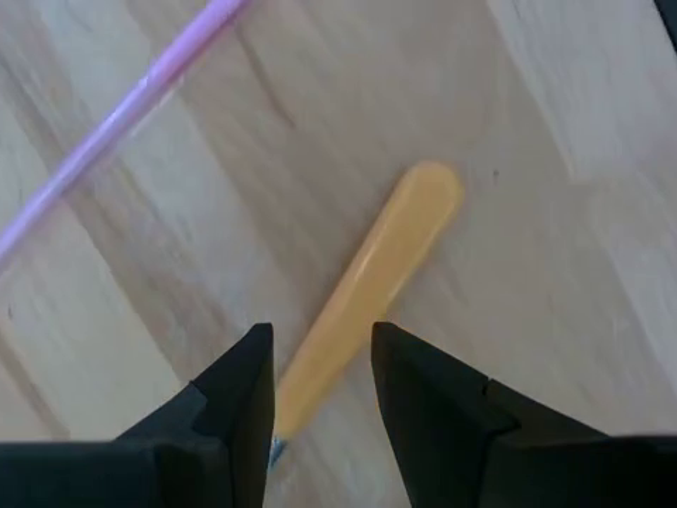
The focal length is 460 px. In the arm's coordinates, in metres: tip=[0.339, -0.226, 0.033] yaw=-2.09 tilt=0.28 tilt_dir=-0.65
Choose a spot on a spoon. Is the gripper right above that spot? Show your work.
Spoon: at (366, 306)
Going straight down, the gripper lands at: (304, 308)
Gap right in the image ≈ 0.018 m
Gap up in the image ≈ 0.002 m
Image right, in the arm's axes = (cos(yaw), sin(yaw)) = (cos(-2.09), sin(-2.09)) = (-0.496, -0.868)
Image up, in the arm's axes = (-sin(yaw), cos(yaw)) = (0.868, -0.496)
Move = gap right * image right + gap up * image up = 0.018 * (-0.496, -0.868) + 0.002 * (0.868, -0.496) = (-0.007, -0.017) m
Target = tip + move = (0.339, -0.226) + (-0.007, -0.017) = (0.332, -0.243) m
Length of the move = sqrt((-0.007)^2 + (-0.017)^2) = 0.018 m
Lined up (within 0.02 m)? 0.018 < 0.02, so yes
